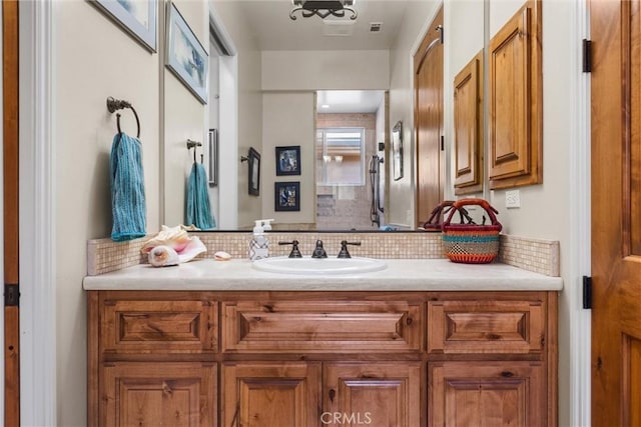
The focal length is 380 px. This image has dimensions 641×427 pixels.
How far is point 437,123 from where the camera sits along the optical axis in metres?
1.79

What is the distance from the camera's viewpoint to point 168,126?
1.75m

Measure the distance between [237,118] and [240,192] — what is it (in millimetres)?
354

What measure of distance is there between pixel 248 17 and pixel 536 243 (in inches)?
61.5

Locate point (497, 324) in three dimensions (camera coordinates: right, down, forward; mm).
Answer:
(559, 352, 1200)

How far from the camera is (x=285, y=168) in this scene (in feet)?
5.84

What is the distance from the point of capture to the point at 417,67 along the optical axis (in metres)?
1.78

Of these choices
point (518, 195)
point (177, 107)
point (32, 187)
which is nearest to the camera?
point (32, 187)

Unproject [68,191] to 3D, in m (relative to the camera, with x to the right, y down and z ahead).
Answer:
(-0.76, -0.07, 1.14)

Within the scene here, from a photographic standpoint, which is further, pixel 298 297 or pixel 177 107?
pixel 177 107

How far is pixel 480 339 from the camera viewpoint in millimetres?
1201

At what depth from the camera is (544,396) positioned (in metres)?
1.19

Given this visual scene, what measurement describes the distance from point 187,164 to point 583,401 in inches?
69.1

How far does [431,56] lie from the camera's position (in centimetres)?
178

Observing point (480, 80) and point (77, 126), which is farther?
point (480, 80)

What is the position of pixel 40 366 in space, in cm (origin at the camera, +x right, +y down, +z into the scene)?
(-78, 43, 106)

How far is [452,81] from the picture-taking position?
1.76 metres

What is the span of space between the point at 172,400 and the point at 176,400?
13 millimetres

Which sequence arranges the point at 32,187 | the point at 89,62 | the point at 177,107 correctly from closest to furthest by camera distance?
the point at 32,187 → the point at 89,62 → the point at 177,107

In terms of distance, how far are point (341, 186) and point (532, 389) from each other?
1038 millimetres

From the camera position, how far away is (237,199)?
178 centimetres

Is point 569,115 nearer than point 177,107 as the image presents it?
Yes

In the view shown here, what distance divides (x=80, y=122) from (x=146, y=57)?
22.0 inches
